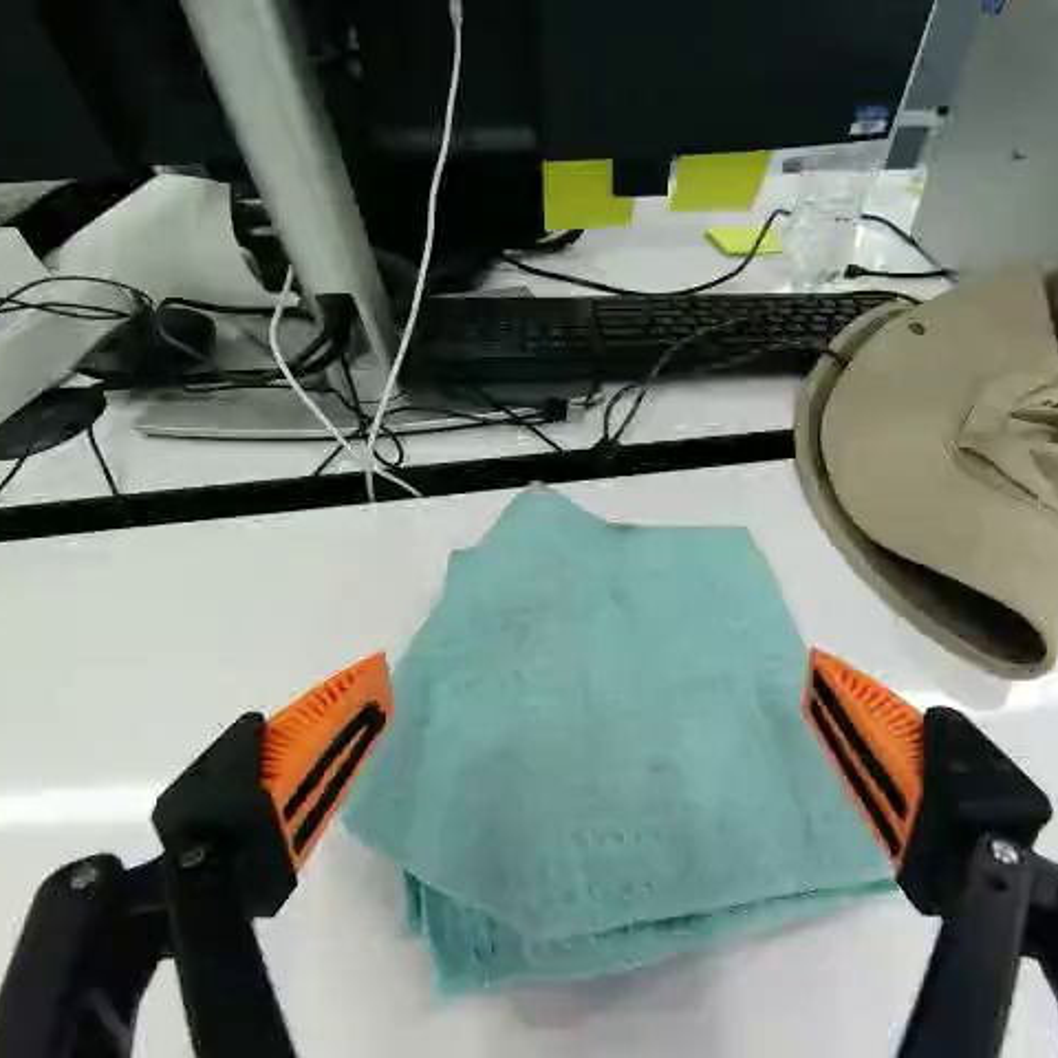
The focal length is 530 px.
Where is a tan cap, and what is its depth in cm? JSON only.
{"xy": [990, 452], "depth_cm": 31.6}
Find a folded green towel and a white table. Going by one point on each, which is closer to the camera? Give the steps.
Folded green towel: at (602, 750), depth ~ 20.6 cm
White table: at (65, 640), depth ~ 27.2 cm
Comparison: 20.6 < 27.2
Answer: folded green towel
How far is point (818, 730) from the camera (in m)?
0.17
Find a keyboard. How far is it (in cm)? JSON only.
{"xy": [616, 336], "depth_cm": 40.9}
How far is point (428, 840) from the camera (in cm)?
18.7
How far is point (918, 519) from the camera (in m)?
0.30
